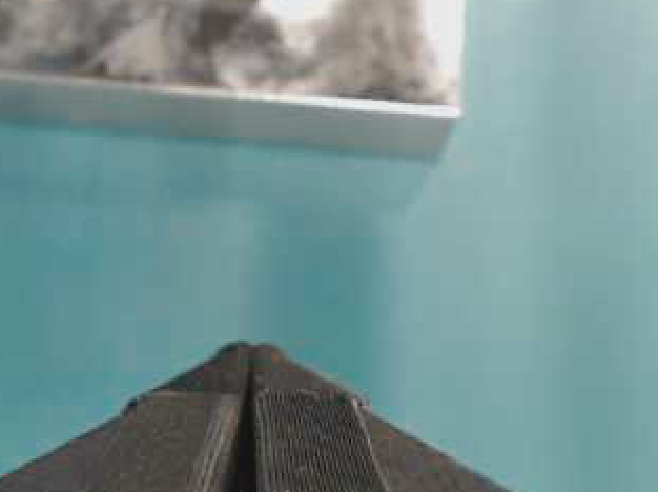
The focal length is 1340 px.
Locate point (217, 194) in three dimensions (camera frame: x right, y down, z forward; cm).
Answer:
(-2.8, -1.3, 33.8)

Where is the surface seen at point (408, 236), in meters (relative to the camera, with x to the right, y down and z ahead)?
(0.020, -0.002, 0.338)

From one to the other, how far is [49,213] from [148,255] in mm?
27

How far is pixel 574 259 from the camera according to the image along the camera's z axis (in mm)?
340

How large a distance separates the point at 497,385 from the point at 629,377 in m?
0.033

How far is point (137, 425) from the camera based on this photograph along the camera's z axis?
11.8 centimetres

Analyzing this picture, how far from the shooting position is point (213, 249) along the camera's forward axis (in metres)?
0.332

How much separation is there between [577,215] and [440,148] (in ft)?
0.128

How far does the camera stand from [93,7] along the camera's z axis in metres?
0.332

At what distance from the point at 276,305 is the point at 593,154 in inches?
3.67

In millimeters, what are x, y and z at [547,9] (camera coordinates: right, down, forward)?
(59, -64, 368)

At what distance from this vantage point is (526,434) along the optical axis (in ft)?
1.052

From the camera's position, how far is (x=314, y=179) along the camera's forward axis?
0.342 meters

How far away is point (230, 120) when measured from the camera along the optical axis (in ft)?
1.101

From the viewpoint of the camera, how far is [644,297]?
1.107 feet

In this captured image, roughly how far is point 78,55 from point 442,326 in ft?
0.363

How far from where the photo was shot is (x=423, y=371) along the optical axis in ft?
1.064

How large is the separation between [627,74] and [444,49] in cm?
5.7

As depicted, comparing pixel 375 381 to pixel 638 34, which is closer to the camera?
pixel 375 381
